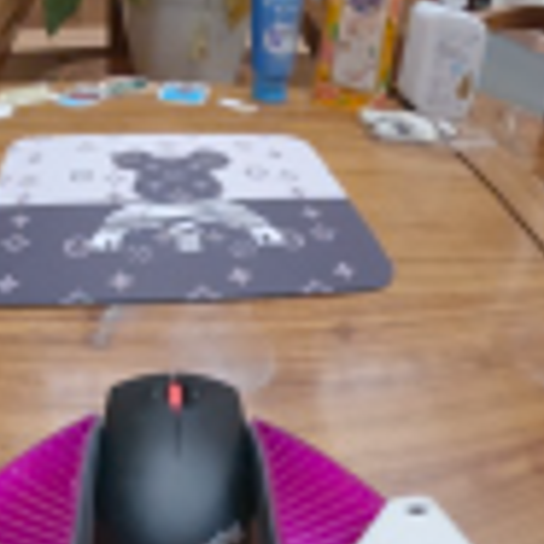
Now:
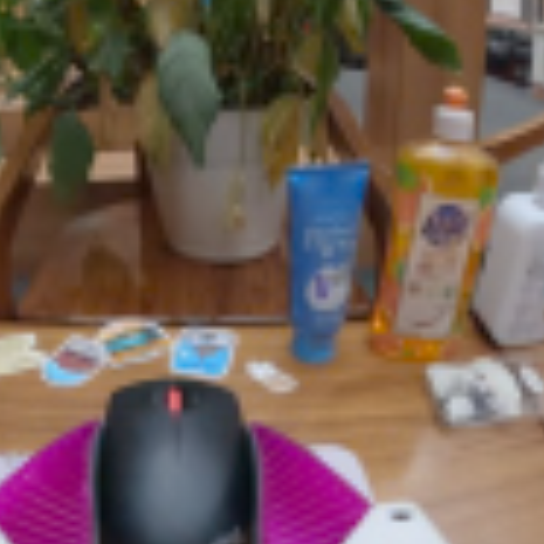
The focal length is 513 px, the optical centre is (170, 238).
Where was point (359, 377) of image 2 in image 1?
[306, 110]
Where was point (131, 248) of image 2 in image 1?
hidden
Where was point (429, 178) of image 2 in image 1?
out of view
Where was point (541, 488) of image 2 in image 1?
[460, 184]
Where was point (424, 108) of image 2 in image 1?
out of view
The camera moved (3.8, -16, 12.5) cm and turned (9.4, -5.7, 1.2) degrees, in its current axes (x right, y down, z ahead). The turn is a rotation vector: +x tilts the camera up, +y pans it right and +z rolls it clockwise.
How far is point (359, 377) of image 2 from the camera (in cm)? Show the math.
Match in image 1: (306, 110)
Lens distortion: too large to triangulate
Depth by eye ≈ 37.5 cm
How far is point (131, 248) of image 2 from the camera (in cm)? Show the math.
Match in image 1: hidden, so can't triangulate
Depth by eye ≈ 93.3 cm
